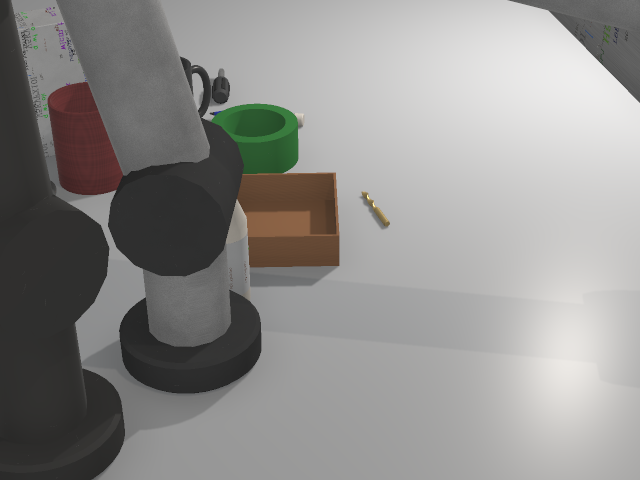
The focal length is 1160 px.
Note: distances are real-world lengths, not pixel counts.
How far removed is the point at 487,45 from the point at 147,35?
907mm

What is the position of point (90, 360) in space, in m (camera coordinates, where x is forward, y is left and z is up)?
(1.087, 0.215, -0.113)

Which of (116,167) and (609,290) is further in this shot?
(116,167)

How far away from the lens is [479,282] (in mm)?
1190

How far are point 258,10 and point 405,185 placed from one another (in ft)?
1.973

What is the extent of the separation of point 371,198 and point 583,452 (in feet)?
1.500

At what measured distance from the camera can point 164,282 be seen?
1012 mm

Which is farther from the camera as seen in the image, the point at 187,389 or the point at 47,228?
the point at 187,389

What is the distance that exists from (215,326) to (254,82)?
25.08 inches

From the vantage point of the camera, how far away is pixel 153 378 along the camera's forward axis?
1.039 m

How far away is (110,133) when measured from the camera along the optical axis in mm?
949

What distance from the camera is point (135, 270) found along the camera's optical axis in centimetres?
121.5

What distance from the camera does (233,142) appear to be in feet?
3.382

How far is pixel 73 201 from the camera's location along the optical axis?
133.8cm

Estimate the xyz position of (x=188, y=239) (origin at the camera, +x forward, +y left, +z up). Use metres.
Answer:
(0.965, 0.110, 0.000)

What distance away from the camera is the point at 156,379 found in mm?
1037

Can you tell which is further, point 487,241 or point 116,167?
point 116,167
